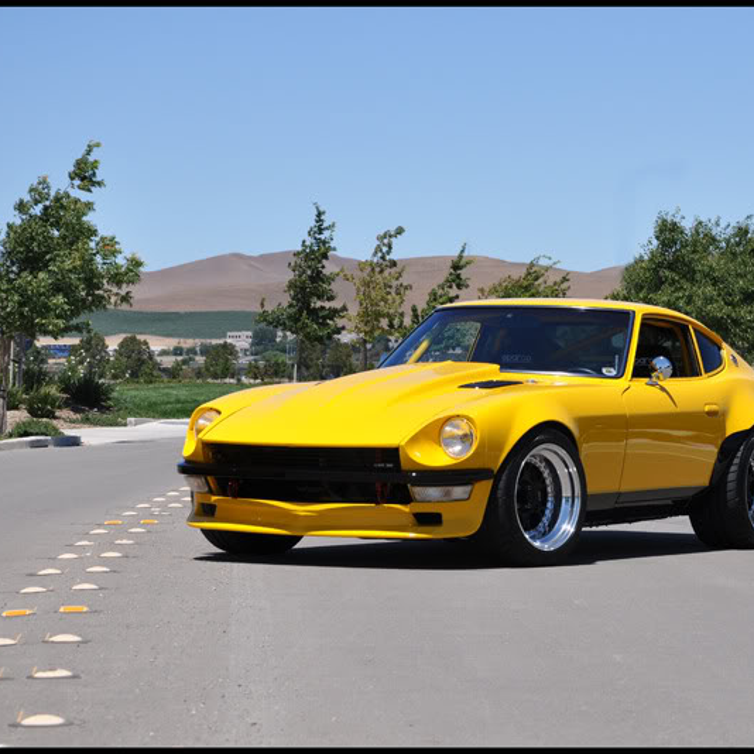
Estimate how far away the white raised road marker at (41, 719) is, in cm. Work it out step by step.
Edges: (16, 720), (66, 720)
Real size across the line of sight ≈ 15.8 cm
Apparent size = 66 − 16 = 50 px
Focal length ≈ 1570 px
Distance from the camera = focal length × real size ÷ apparent size = 1570 × 15.8 ÷ 50 = 496.1 cm
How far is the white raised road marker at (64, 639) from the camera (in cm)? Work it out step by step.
Edges: (45, 639), (83, 639)
Real size across the line of sight ≈ 15.7 cm
Apparent size = 83 − 45 = 38 px
Distance from the camera = focal length × real size ÷ apparent size = 1570 × 15.7 ÷ 38 = 648.7 cm
